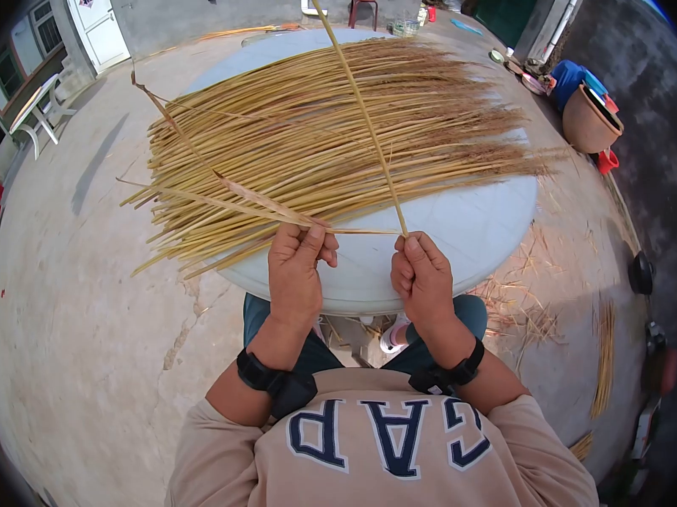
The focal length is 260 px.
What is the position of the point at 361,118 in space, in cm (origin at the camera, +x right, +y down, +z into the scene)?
(4.2, -24.8, 43.2)

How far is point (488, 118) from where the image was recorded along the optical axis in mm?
445

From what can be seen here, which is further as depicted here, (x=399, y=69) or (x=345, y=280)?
(x=399, y=69)

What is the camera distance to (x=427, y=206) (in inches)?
15.38

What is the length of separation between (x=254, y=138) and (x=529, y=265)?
1421 millimetres

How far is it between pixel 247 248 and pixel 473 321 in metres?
0.555

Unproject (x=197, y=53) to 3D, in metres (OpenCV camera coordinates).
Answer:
(-1.267, -1.781, 1.538)

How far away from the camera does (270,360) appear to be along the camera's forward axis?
10.29 inches

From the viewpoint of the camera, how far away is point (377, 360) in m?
0.950

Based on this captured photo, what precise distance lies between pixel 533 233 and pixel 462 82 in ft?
3.701

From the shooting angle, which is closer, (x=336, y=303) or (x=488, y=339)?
(x=336, y=303)

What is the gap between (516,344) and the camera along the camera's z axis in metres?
0.986

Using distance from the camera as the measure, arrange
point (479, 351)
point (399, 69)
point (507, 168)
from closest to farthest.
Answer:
point (479, 351), point (507, 168), point (399, 69)

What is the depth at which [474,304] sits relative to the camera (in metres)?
0.593

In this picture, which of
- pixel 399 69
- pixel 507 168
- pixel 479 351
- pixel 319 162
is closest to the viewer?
pixel 479 351

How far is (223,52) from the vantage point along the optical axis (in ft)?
5.045

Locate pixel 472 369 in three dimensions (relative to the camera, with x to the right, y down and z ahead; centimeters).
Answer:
(17.3, 15.1, 28.1)

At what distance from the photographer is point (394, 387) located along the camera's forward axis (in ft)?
1.194

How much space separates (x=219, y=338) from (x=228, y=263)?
730 millimetres

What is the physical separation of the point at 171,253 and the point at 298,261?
0.750ft

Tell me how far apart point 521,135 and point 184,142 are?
738 mm

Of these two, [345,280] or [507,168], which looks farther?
[507,168]

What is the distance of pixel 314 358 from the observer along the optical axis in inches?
19.16
